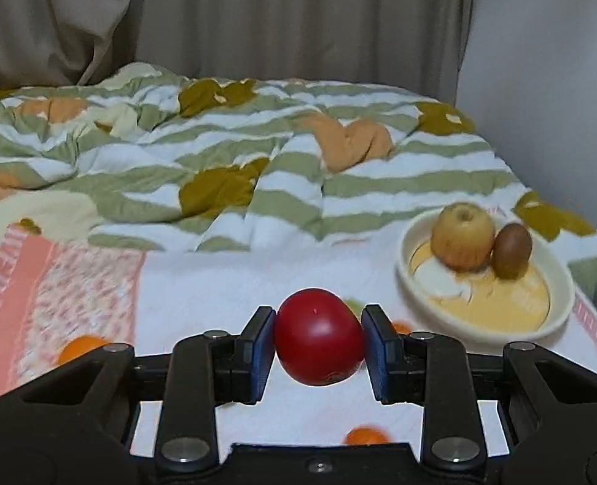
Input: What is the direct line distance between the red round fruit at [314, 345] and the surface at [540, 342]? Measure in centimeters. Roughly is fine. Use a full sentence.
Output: A string stretched from the red round fruit at [314, 345] to the surface at [540, 342] would measure 37 cm.
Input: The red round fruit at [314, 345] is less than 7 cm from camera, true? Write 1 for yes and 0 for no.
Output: 0
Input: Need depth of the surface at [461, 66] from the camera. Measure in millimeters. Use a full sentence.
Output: In camera coordinates, the surface at [461, 66] has a depth of 1422 mm.
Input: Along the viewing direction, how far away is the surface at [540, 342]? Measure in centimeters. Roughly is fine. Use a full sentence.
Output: Relative to the camera, the surface at [540, 342] sits at a depth of 41 cm.
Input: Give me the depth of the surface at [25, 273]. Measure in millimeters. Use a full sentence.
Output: From where the picture was taken, the surface at [25, 273] is about 437 mm away.
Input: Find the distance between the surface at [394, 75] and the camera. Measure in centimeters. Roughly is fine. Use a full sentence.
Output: Along the camera's viewing axis, the surface at [394, 75] is 159 cm out.
